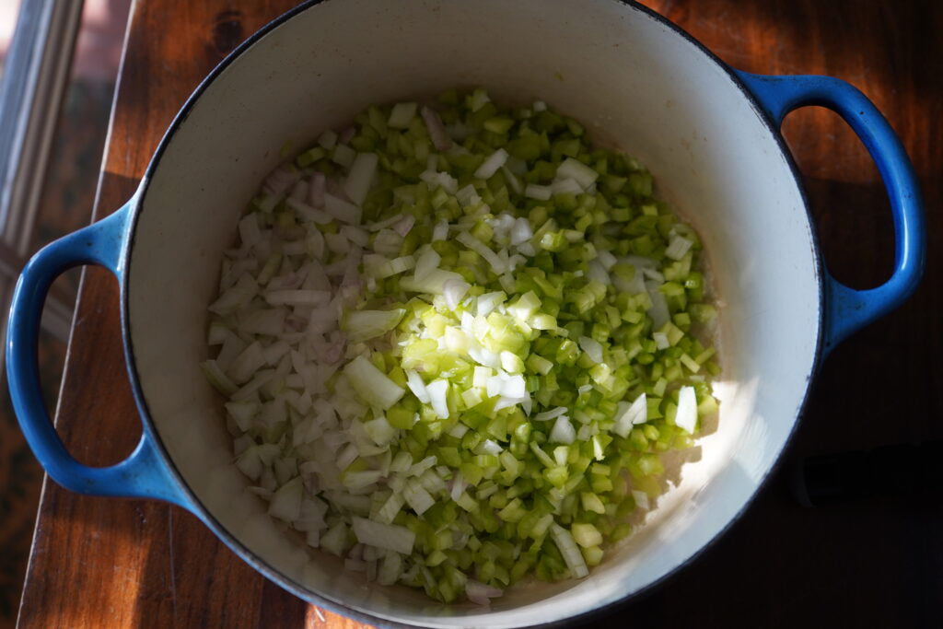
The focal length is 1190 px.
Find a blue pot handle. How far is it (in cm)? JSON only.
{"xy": [895, 181], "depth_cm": 41.7}
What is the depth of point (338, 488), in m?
0.47
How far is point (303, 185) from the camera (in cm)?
50.1
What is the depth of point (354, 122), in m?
0.51
